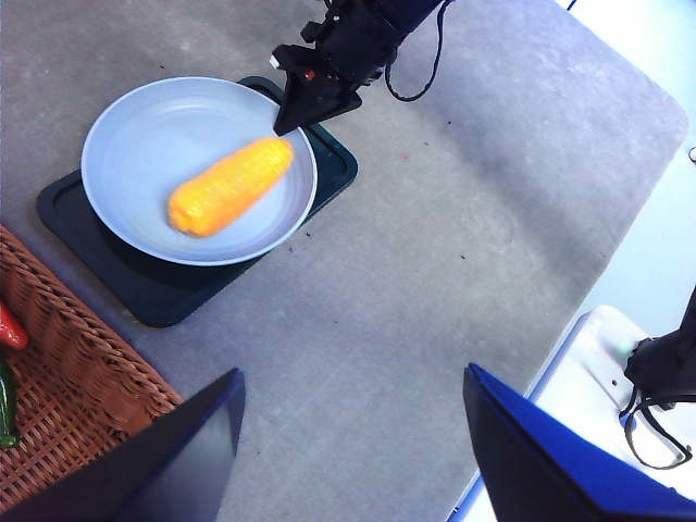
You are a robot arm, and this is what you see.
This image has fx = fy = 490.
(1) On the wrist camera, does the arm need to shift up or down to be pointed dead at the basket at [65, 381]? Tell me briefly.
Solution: The answer is down.
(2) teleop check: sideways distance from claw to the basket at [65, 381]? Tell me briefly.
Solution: Looks like 0.213 m left.
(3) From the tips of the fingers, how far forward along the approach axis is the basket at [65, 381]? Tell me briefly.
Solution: Close to 0.204 m.
